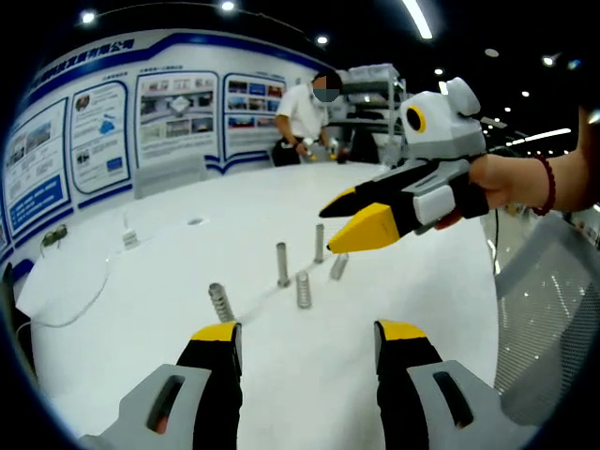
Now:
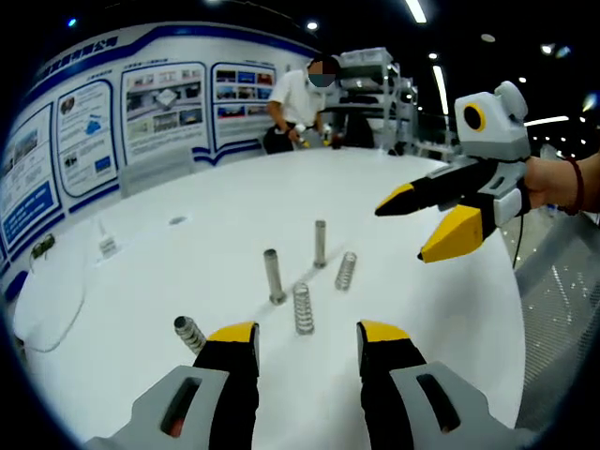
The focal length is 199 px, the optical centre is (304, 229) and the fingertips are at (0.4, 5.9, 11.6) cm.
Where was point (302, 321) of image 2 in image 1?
[303, 300]
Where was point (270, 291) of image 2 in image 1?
[278, 276]
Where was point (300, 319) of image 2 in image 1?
[301, 299]
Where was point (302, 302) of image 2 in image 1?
[303, 287]
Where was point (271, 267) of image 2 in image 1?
[281, 257]
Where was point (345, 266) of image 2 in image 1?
[339, 263]
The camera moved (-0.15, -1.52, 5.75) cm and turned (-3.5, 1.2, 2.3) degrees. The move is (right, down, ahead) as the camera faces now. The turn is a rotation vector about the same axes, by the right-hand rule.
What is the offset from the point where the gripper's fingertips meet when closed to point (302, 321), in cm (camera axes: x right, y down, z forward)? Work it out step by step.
Same point in image 1: (303, 300)
Lens distortion: too large to triangulate
Depth by eye ≈ 15.9 cm
Right of the camera ≈ -0.1 cm
Down from the camera ≈ 7.9 cm
From the fingertips = (right, down, depth) - fingertips = (-0.1, 7.9, 15.9) - (0.4, 5.9, 11.6) = (-0.5, 2.0, 4.3) cm
Between the fingers? no
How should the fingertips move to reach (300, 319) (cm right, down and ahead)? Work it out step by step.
Same point in image 1: (301, 299)
Lens distortion: too large to triangulate
Depth by eye ≈ 16.1 cm
Right of the camera ≈ -0.3 cm
Down from the camera ≈ 7.8 cm
From the fingertips = (right, down, depth) - fingertips = (-0.3, 7.8, 16.1) - (0.4, 5.9, 11.6) = (-0.7, 1.9, 4.5) cm
Between the fingers? no
